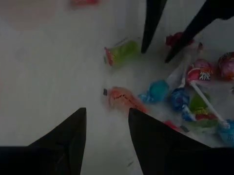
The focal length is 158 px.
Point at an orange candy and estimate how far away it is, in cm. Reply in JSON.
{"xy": [123, 99], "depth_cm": 18.5}
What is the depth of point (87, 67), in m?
0.209
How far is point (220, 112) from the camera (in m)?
0.166
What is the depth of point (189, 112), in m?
0.162
